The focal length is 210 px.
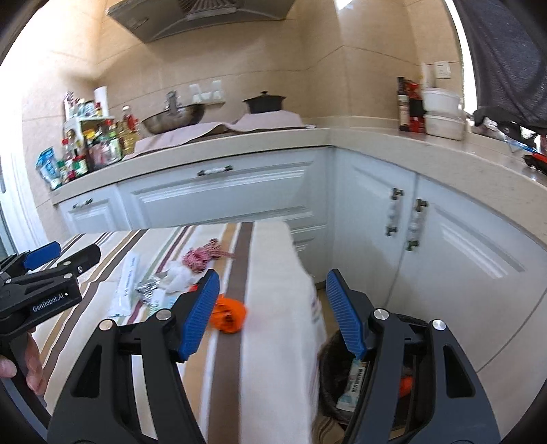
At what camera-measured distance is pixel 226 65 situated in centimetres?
94.6

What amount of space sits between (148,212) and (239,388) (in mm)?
712

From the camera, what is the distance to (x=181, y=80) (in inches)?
36.77

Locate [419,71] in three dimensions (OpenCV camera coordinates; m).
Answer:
(0.719, -0.734, 0.644)

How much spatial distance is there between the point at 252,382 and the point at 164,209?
67.9cm

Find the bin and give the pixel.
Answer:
(359, 376)

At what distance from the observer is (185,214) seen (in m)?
0.712

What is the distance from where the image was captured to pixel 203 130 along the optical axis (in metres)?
0.660

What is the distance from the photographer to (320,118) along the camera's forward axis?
3.267 ft

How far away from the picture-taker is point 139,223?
69.4 centimetres

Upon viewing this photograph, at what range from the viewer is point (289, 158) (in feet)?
2.279

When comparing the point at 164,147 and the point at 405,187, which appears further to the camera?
the point at 164,147

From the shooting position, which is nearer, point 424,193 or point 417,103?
point 424,193

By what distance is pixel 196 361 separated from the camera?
17.7 centimetres

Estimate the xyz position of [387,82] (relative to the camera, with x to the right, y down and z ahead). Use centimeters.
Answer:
(49.7, -59.8, 66.9)

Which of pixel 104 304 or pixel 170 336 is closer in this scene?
pixel 170 336

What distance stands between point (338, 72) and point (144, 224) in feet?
3.275

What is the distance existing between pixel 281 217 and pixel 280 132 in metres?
0.312
